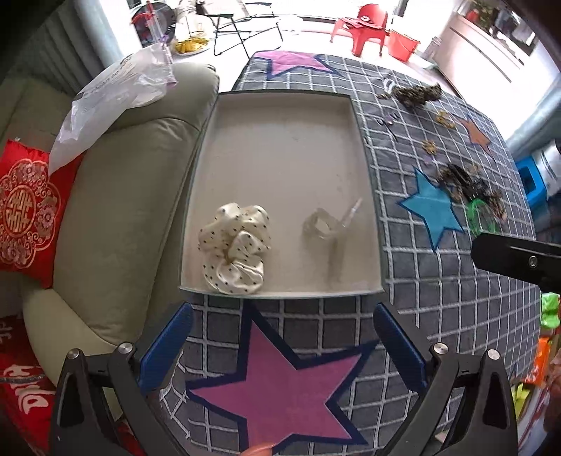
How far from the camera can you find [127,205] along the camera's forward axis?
36.2 centimetres

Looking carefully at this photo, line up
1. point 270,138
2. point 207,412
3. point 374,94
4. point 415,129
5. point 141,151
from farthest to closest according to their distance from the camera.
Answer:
point 141,151 > point 374,94 > point 415,129 > point 270,138 > point 207,412

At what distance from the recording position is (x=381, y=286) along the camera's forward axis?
201mm

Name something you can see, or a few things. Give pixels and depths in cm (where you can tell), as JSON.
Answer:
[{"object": "cream dotted scrunchie", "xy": [235, 249], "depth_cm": 21.3}, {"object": "clear plastic bag", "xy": [116, 94]}, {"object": "shallow beige tray", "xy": [280, 147], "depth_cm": 27.9}, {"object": "red cushion", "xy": [27, 210]}]

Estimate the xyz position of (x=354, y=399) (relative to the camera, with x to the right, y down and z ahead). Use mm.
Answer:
(86, 191, 197)

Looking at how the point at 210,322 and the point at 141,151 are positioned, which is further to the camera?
the point at 141,151

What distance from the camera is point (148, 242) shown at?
386mm

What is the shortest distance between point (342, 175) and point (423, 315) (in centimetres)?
21.3

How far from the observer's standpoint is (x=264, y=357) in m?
0.213

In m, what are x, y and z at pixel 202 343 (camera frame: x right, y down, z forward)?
(-0.093, 0.119, 0.217)

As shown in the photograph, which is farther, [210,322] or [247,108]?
[247,108]

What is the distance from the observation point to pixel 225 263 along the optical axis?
21.1cm

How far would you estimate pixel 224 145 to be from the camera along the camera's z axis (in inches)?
11.00

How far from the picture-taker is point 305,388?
203 mm

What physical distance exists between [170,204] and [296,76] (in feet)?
1.251

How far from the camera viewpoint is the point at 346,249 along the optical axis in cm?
24.2

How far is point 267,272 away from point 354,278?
3.87 inches

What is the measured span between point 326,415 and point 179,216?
493mm
